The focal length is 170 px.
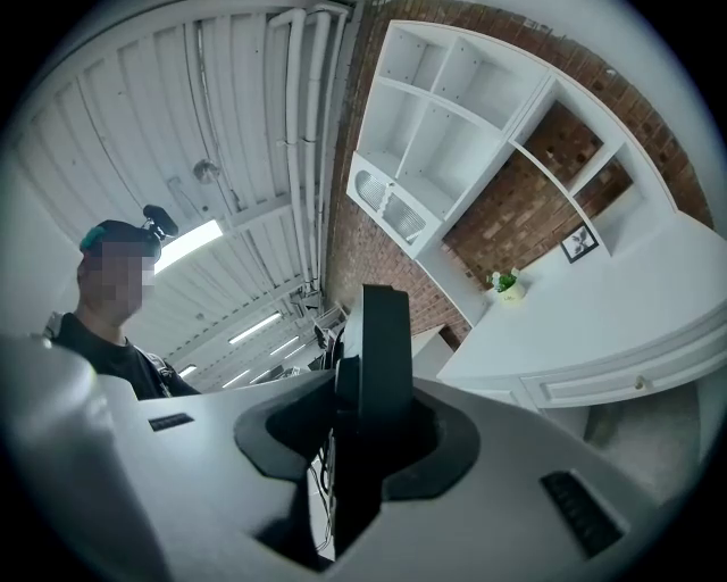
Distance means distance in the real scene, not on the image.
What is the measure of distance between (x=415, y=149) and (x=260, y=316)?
379.0 centimetres

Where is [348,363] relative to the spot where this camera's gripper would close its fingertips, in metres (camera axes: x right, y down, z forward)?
(-0.001, -0.017, -0.025)

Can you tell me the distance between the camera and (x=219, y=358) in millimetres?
3306

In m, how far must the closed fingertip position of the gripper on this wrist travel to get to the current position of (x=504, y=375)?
0.537

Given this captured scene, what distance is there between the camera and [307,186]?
1.454m

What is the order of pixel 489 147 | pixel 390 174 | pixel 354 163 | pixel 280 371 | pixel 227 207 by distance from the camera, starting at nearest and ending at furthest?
pixel 489 147 < pixel 390 174 < pixel 354 163 < pixel 227 207 < pixel 280 371

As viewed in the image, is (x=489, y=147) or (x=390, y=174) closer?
(x=489, y=147)

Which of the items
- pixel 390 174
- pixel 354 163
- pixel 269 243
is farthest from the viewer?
pixel 269 243

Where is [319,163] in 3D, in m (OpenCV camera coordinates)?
(-0.411, -1.164, 1.358)

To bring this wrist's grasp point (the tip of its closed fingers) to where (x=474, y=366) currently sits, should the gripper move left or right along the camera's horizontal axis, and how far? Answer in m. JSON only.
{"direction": "right", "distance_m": 0.409}

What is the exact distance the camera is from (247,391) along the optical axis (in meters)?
0.064

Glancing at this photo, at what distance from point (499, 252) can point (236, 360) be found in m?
5.627

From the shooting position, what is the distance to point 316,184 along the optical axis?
61.42 inches

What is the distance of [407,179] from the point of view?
2.511 feet

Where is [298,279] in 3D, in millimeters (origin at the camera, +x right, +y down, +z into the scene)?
(-1288, -214, 3240)

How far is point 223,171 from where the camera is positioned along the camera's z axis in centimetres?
105.2

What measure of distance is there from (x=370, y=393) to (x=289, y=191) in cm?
218.4

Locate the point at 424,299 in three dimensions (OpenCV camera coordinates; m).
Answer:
(0.510, 0.081, 1.439)

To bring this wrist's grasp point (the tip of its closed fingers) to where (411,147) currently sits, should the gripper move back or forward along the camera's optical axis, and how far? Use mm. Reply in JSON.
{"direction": "forward", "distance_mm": 478}

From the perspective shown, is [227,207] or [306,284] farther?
[306,284]

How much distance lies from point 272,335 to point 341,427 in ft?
15.990

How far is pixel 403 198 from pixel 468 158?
0.356 metres

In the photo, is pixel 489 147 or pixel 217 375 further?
pixel 217 375

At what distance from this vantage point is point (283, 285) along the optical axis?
10.240 feet

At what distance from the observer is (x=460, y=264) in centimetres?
99.7

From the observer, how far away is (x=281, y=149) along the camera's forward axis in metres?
1.244

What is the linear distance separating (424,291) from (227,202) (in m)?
1.989
